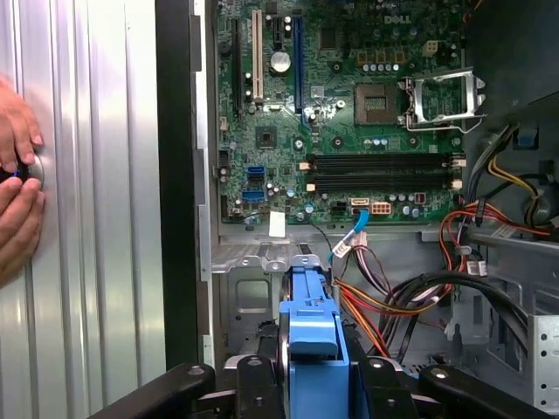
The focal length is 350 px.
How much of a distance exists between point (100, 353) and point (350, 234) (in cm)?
29.7

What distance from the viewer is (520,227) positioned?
302 mm

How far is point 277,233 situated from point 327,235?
8.1 centimetres

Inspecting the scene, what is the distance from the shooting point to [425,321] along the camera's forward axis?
0.363 metres

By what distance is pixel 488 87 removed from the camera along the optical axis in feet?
1.021

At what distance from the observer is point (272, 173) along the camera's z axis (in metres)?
0.345

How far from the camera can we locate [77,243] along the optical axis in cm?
36.8

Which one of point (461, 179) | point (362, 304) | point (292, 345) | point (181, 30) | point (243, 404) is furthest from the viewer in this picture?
point (461, 179)

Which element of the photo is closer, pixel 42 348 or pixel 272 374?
pixel 272 374

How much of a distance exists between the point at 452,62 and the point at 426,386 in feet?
1.103

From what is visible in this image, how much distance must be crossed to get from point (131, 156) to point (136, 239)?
8.9 centimetres

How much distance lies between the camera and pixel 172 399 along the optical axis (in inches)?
3.70

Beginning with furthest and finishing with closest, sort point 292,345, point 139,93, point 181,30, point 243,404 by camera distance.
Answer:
point 139,93 > point 181,30 > point 292,345 > point 243,404

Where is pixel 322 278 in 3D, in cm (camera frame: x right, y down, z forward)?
(2.4, 3.6, 19.3)

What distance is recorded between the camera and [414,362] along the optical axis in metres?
0.359

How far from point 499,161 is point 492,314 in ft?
0.515

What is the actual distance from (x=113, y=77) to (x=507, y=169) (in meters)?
0.424

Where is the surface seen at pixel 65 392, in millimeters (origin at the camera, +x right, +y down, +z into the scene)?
(-231, 194, 370)

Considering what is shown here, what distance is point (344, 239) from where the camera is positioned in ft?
0.973

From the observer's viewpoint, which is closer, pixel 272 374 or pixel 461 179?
pixel 272 374

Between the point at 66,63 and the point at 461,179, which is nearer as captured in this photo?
the point at 461,179

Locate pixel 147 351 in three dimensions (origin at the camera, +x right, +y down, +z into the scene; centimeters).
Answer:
(-14.3, 14.9, 37.0)

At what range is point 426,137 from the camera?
34.4 centimetres
